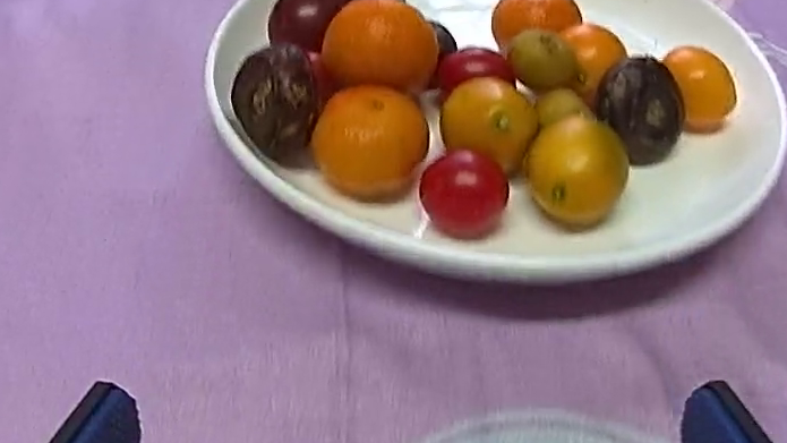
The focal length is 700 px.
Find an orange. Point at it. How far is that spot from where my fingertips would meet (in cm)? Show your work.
Where the fingertips would meet: at (407, 383), depth ~ 13.1 cm
Orange: at (371, 137), depth ~ 24.7 cm
Forward = object depth - fingertip depth = 24.7 - 13.1 = 11.6 cm
Right of the fingertips ~ -1.3 cm
Down from the fingertips ~ -5.7 cm
Straight-line distance = sqrt(forward**2 + right**2 + down**2) = sqrt(11.6**2 + (-1.3)**2 + (-5.7)**2) = 13.0 cm
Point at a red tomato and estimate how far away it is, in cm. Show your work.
Pixel: (460, 188)
Opposite edges: (440, 159), (491, 230)
Size in pixels = sqrt((491 - 440)**2 + (230 - 159)**2) = 87 px
True size ~ 3.0 cm
Depth = focal length * true size / size in pixels = 700 * 3.0 / 87 = 24.1 cm
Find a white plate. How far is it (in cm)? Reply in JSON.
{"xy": [679, 204], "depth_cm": 26.4}
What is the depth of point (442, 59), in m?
0.295
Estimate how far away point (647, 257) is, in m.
0.210
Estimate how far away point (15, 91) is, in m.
0.322
